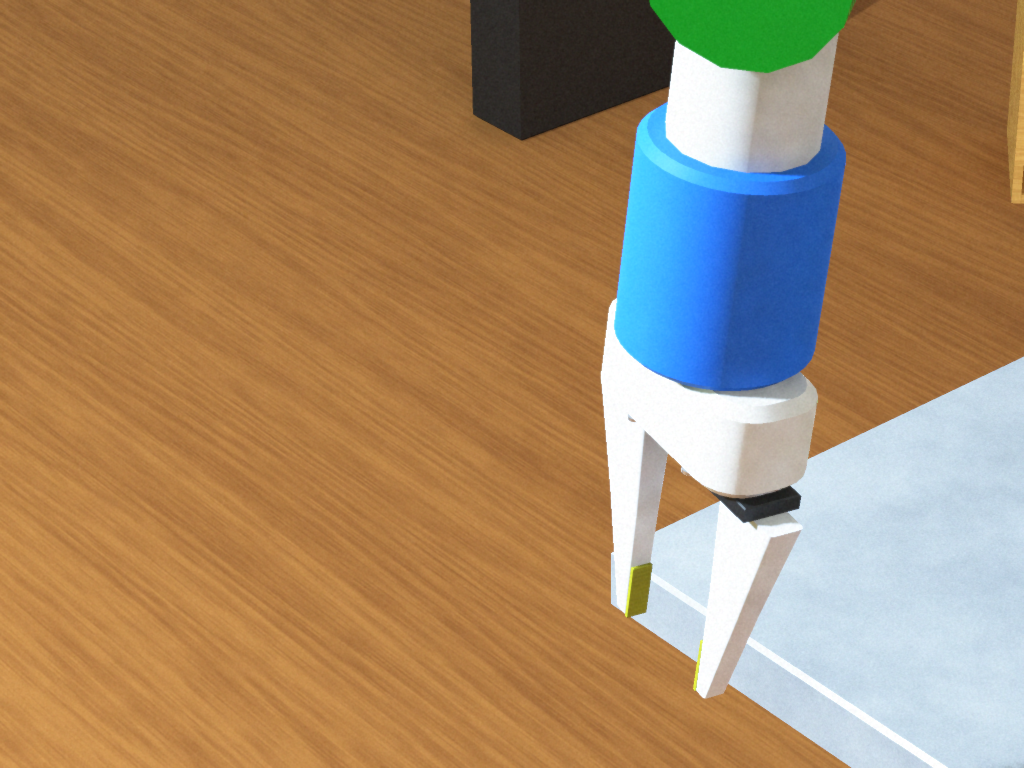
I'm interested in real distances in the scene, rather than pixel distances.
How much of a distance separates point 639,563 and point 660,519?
139.0 centimetres

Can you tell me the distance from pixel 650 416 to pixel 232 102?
221.2 cm

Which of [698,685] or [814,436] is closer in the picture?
[698,685]

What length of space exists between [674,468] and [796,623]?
1294 mm

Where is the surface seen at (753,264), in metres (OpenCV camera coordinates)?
(0.075, -0.037, 0.895)

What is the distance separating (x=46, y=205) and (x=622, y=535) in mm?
1975

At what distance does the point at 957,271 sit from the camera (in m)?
2.767

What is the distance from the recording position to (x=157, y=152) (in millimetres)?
3013

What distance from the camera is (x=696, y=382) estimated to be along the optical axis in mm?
918

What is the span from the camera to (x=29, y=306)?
273.4 cm

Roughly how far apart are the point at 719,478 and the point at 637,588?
107 mm

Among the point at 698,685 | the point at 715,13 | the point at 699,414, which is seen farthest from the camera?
the point at 698,685

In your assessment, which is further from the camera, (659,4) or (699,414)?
(699,414)

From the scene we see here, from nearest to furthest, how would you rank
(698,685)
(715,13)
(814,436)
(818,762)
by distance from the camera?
(715,13)
(698,685)
(818,762)
(814,436)

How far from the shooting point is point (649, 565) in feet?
3.349

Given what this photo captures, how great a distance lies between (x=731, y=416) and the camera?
0.916 metres

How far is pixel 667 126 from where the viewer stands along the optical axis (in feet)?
2.960

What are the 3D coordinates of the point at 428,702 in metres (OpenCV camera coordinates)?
(-0.063, 0.241, 2.196)

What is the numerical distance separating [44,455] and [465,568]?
40.9 cm

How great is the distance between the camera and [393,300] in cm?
273.4

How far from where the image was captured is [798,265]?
2.959 feet

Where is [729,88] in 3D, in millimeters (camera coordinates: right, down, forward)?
(66, -89, 874)
